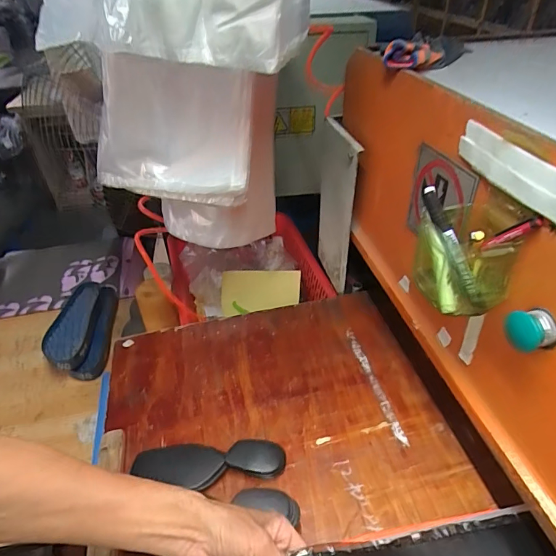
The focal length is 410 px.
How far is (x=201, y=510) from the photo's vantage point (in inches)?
15.40

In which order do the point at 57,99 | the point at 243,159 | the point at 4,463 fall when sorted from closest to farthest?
the point at 4,463 < the point at 243,159 < the point at 57,99

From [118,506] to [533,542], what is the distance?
1.410 feet

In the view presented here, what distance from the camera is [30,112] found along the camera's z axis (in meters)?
2.322

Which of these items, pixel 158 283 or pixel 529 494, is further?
pixel 158 283

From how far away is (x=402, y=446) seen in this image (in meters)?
0.600

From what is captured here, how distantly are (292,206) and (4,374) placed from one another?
931 millimetres

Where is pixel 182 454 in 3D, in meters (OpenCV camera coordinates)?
(-0.131, 0.243, 0.570)

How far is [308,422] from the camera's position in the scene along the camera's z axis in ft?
2.072

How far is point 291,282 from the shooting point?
1.033 meters

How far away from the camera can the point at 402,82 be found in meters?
0.554

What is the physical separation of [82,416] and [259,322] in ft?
1.443

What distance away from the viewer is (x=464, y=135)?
1.466 ft

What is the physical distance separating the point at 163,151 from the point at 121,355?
15.97 inches

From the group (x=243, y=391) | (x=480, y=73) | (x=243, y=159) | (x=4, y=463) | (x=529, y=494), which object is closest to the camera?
(x=4, y=463)

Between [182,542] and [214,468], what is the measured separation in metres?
0.177

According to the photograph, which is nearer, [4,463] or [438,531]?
[4,463]

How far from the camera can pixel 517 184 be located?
14.96 inches

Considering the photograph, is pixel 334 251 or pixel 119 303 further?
pixel 119 303

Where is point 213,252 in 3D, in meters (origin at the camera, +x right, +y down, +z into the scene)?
(-0.170, -0.067, 1.092)

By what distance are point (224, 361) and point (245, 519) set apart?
0.363 metres

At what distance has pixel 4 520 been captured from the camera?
1.148ft

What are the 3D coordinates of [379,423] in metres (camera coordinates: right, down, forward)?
(0.154, 0.221, 0.630)
